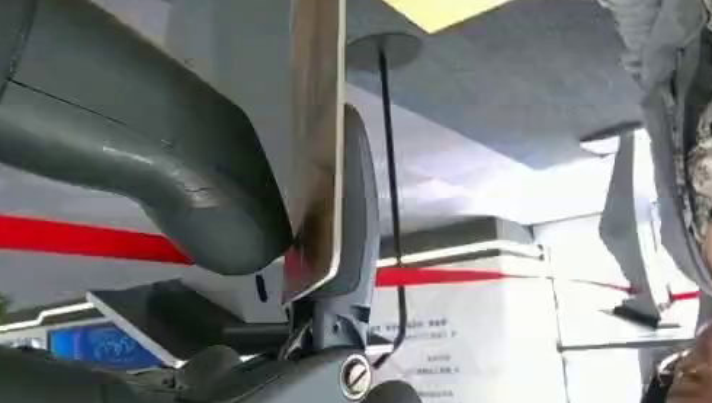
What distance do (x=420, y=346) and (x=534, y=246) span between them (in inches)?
54.28

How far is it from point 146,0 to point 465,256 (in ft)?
14.268

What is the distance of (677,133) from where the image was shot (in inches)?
32.19

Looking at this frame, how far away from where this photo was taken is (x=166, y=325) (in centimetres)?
94.5

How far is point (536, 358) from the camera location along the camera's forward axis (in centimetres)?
555.2

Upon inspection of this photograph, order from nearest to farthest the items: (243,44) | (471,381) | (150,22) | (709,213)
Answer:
(709,213)
(243,44)
(150,22)
(471,381)

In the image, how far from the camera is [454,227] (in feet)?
18.995

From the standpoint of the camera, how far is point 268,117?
1.202 meters

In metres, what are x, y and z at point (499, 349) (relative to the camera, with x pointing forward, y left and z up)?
(5.566, -1.237, -1.302)

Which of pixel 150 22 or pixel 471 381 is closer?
pixel 150 22

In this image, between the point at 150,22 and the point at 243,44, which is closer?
the point at 243,44

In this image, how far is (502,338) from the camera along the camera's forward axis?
18.291 feet

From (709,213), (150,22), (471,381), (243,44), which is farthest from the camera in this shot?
(471,381)

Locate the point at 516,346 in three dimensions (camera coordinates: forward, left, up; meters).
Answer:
(5.553, -1.382, -1.271)

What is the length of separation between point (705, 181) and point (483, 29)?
64.63 inches

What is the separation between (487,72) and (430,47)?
15.89 inches

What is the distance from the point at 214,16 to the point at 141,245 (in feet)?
1.529

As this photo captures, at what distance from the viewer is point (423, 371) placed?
18.505ft

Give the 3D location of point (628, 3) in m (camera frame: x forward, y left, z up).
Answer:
(0.822, -0.329, 0.239)

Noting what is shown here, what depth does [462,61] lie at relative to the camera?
2.567 m

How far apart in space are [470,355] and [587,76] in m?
3.335

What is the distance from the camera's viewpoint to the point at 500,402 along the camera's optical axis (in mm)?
5505
